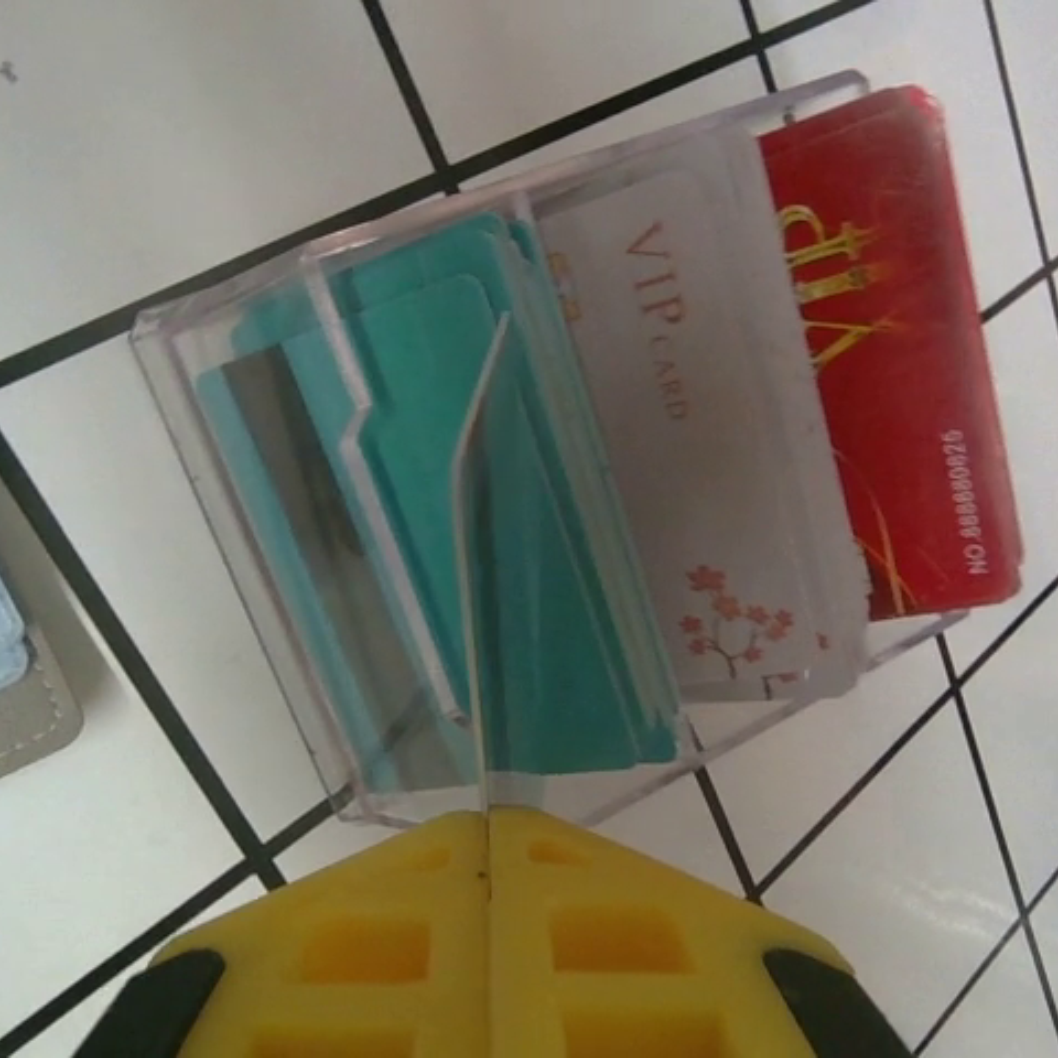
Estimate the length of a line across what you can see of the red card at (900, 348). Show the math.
Actual size ≈ 8.8 cm
Endpoints: (845, 106), (960, 607)
Size in pixels = √((960 - 845)² + (607 - 106)²) = 514 px
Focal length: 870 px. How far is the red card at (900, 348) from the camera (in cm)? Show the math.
Depth = focal length · actual size / size in pixels = 870 · 8.8 / 514 = 14.9 cm
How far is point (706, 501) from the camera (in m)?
0.145
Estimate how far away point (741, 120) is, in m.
0.131
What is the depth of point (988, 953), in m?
0.295
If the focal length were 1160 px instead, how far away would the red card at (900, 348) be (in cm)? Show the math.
Depth = focal length · actual size / size in pixels = 1160 · 8.8 / 514 = 19.9 cm
